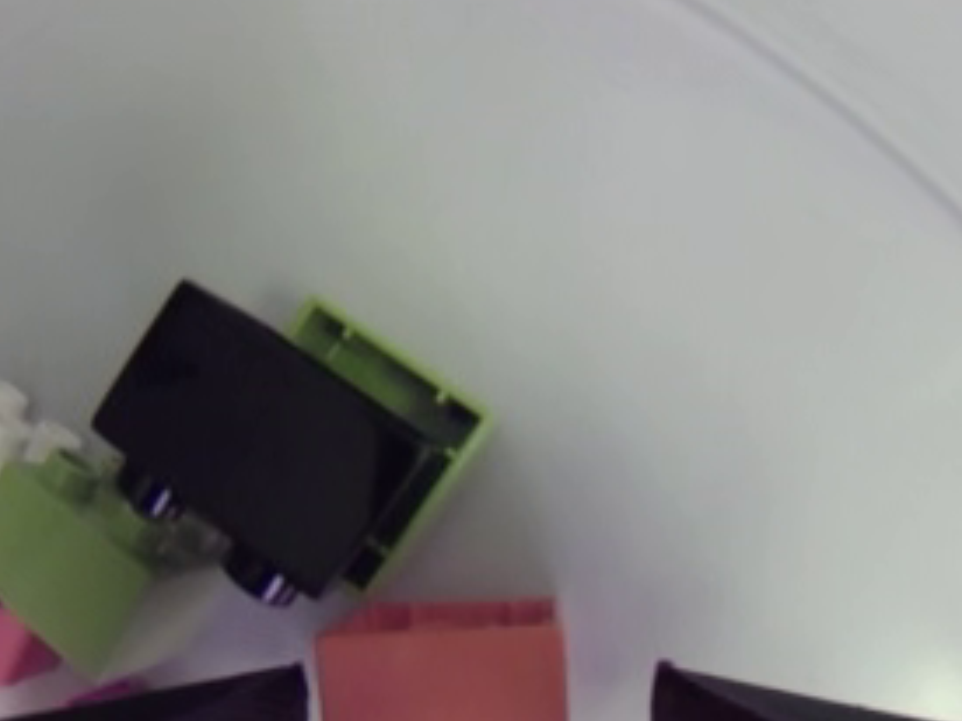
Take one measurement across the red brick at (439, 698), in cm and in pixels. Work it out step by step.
True span ≈ 3.6 cm
Opposite edges: (313, 698), (568, 698)
Span in pixels = 568 - 313 = 255 px
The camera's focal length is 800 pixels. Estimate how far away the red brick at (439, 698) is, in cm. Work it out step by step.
Depth = focal length · true span / span in pixels = 800 · 3.6 / 255 = 11.3 cm
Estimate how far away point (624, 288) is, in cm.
12.8
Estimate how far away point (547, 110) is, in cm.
13.1
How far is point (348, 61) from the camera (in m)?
0.134
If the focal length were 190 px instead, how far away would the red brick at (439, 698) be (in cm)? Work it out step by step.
Depth = focal length · true span / span in pixels = 190 · 3.6 / 255 = 2.7 cm
